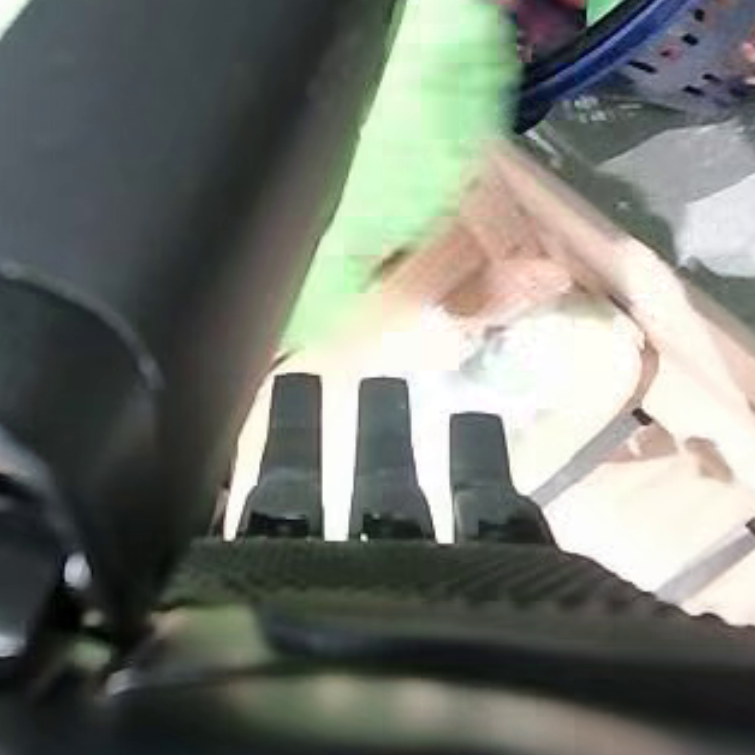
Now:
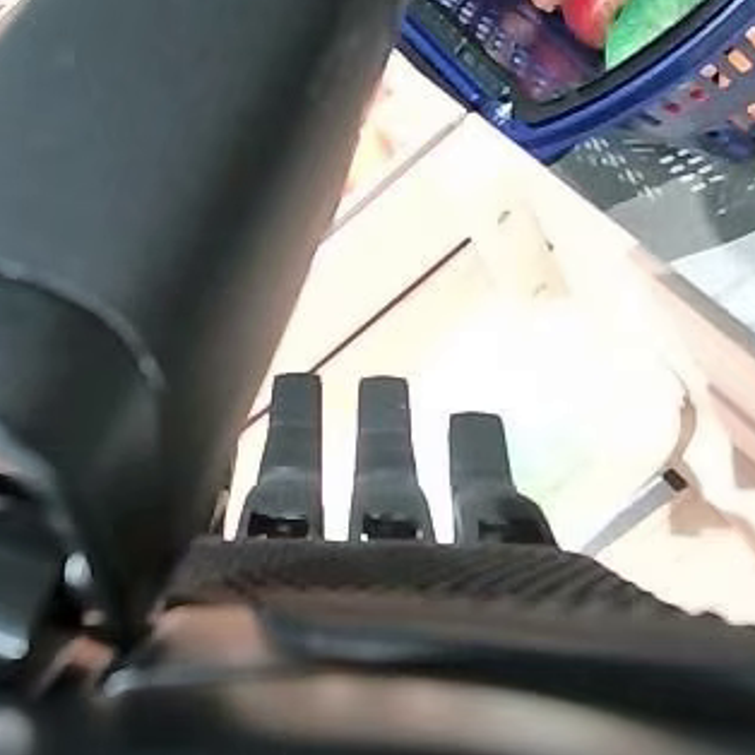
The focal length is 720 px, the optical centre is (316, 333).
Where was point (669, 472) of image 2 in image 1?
[636, 411]
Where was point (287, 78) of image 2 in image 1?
on the gripper
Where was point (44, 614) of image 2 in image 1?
on the gripper
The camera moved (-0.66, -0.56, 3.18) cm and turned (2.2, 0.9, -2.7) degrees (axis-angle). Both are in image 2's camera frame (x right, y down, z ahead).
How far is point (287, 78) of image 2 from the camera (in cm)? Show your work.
In image 1: it moves with the camera, so can't triangulate
Estimated depth ≈ 7.0 cm
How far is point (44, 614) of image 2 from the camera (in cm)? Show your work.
In image 1: it moves with the camera, so can't triangulate
Estimated depth ≈ 5.3 cm
